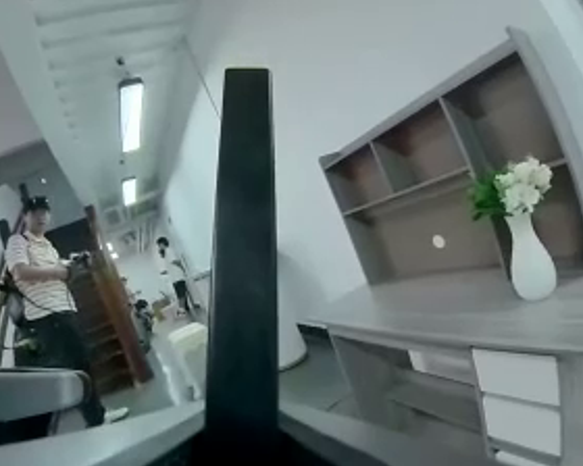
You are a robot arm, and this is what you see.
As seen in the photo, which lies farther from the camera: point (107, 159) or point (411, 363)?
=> point (107, 159)
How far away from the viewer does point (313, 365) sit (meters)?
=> 1.9 m
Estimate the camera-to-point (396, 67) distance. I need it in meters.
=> 1.0 m
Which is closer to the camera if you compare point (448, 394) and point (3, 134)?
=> point (448, 394)
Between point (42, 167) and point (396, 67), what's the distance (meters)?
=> 5.1 m
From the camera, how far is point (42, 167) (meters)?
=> 3.9 m
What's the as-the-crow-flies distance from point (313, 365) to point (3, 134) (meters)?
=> 5.1 m
